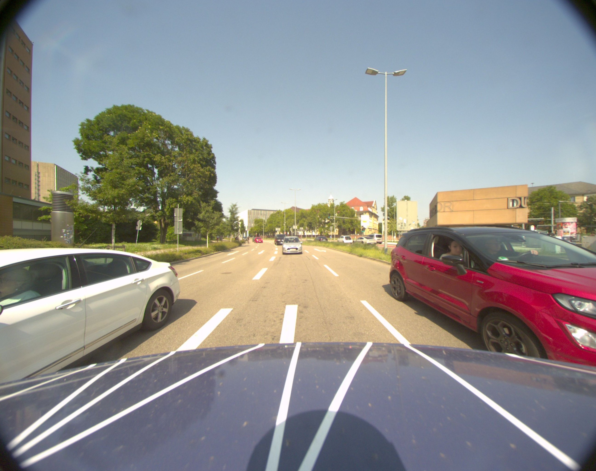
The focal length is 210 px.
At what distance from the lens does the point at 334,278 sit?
26.4ft

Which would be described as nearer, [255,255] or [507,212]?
[255,255]

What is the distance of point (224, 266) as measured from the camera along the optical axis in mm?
12306

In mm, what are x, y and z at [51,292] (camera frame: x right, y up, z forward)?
(-2698, -600, 2283)

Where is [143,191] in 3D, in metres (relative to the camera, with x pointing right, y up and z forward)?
(-8.30, 2.46, 11.19)

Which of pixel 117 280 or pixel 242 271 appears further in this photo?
pixel 242 271

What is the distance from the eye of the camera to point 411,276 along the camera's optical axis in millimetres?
3999

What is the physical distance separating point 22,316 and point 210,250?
715 inches

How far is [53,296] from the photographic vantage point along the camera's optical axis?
2266mm

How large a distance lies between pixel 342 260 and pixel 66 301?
40.5 feet

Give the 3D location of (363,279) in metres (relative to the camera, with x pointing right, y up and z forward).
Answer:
(2.34, -1.53, 7.64)

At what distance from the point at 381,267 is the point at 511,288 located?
27.2 feet

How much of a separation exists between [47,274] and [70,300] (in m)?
0.35

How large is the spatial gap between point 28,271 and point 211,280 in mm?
6346

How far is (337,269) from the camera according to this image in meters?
10.0

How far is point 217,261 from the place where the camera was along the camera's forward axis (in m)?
15.1

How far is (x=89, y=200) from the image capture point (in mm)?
9092

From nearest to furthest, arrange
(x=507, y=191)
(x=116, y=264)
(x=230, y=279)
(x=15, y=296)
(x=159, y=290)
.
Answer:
1. (x=15, y=296)
2. (x=116, y=264)
3. (x=159, y=290)
4. (x=230, y=279)
5. (x=507, y=191)

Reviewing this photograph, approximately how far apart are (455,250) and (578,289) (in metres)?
2.97

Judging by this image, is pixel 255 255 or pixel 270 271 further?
pixel 255 255

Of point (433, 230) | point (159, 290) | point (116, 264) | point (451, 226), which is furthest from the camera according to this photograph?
point (433, 230)

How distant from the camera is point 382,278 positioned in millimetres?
7853

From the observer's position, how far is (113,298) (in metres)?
2.81
